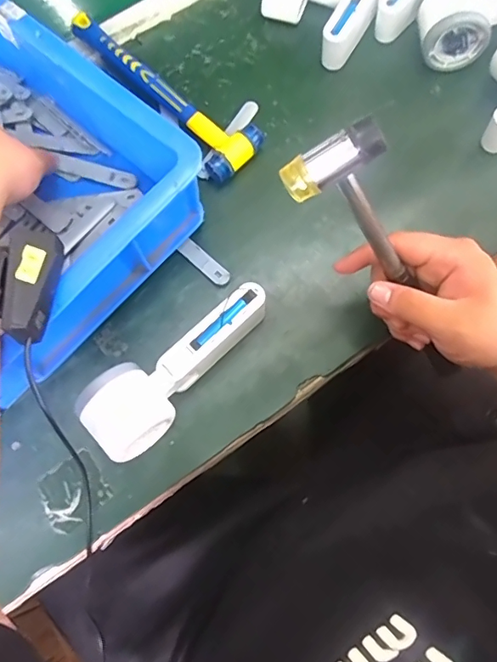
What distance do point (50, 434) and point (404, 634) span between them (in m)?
0.302

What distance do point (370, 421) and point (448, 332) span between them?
0.635ft

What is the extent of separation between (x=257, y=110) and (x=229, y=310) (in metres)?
0.222

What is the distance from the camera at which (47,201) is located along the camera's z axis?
0.452 meters

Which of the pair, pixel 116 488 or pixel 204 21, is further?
pixel 204 21

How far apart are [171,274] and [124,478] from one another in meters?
0.177

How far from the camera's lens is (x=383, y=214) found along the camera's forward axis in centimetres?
43.8

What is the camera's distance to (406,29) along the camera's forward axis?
482 millimetres

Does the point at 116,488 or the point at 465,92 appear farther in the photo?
the point at 465,92

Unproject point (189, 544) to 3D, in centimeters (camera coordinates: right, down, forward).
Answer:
(-6.1, 22.1, 51.1)

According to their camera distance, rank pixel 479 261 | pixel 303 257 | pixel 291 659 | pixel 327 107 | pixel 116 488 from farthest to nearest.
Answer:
pixel 327 107, pixel 303 257, pixel 116 488, pixel 479 261, pixel 291 659

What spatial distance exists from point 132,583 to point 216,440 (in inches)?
8.30

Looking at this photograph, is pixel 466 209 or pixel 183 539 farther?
pixel 183 539

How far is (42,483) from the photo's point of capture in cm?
39.3

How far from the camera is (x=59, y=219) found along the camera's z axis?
444 mm

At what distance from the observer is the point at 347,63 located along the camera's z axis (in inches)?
19.15

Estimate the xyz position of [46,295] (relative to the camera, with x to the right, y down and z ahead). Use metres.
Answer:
(-0.129, -0.023, 0.315)

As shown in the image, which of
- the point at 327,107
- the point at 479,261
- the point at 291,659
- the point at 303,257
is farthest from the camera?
the point at 327,107

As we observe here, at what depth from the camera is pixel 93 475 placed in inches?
15.46

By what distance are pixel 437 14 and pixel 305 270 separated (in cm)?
28.1

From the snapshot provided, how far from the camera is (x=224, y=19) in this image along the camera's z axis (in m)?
0.517

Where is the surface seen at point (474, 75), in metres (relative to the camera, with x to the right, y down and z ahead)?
(0.219, -0.248, 0.474)

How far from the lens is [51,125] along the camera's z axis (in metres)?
0.475
